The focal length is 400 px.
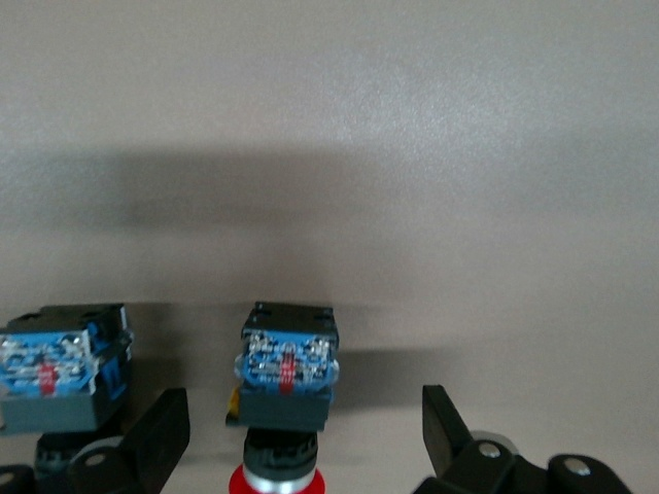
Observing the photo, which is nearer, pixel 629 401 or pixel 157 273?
pixel 157 273

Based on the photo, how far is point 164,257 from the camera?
0.158 m

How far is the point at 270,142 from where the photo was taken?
0.491 ft

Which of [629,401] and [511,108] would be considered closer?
[511,108]

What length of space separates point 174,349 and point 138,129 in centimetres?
8.9

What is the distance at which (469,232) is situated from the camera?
0.160m

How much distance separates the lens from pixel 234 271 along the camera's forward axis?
160 millimetres

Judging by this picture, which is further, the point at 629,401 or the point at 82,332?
the point at 629,401

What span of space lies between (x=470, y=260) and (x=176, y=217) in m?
0.118

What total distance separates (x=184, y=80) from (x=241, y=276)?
76 mm

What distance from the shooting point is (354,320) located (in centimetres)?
16.7

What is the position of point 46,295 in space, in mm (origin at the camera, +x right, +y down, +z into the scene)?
(-115, 19, 159)

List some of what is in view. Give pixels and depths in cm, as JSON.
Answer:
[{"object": "red button", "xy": [286, 360], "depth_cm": 14.3}]

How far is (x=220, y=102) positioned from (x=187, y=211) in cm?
4.3

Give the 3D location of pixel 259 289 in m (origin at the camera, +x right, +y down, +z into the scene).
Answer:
(-0.029, 0.017, 0.162)

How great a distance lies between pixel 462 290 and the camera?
165mm

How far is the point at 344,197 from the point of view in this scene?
0.155 metres

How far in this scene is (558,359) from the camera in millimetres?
174
